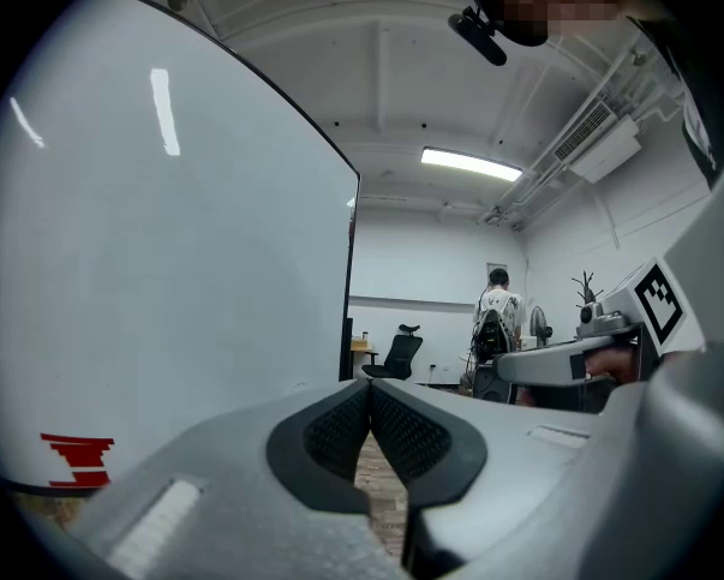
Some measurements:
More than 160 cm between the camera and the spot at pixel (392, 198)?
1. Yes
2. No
1.
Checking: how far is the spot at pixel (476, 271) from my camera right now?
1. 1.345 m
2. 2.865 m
2.
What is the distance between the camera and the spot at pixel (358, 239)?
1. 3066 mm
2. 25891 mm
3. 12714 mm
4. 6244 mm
1.
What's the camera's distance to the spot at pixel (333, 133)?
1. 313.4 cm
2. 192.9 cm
2.
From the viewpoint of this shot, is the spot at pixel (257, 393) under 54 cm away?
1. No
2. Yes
2.
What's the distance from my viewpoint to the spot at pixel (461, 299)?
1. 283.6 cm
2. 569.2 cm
1.
